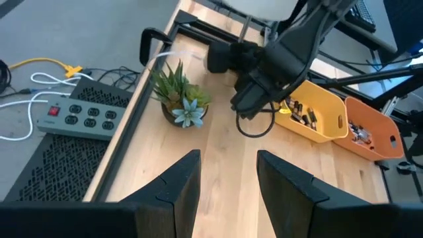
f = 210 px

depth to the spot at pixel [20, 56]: 1292 mm
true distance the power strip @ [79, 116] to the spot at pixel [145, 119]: 315 mm
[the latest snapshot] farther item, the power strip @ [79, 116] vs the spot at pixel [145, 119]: the power strip @ [79, 116]
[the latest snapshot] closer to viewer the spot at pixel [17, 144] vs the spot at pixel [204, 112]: the spot at pixel [204, 112]
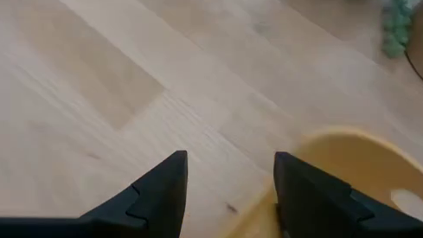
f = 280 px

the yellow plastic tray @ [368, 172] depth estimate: 133 mm
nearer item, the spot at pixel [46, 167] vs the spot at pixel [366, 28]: the spot at pixel [46, 167]
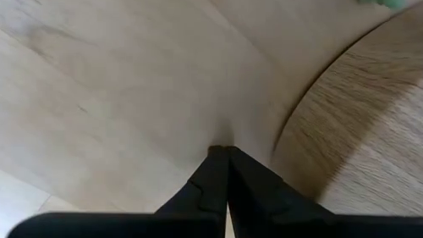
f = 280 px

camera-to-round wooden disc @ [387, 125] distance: 78 mm
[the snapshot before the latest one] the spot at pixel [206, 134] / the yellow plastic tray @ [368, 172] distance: 103 mm
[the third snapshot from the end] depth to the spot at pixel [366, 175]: 631 mm
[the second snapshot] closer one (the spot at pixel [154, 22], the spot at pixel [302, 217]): the spot at pixel [302, 217]
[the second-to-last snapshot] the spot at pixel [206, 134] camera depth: 199 mm
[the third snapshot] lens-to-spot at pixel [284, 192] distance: 69 mm
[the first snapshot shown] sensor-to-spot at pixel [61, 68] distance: 1347 mm
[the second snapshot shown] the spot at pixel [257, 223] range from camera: 173 mm
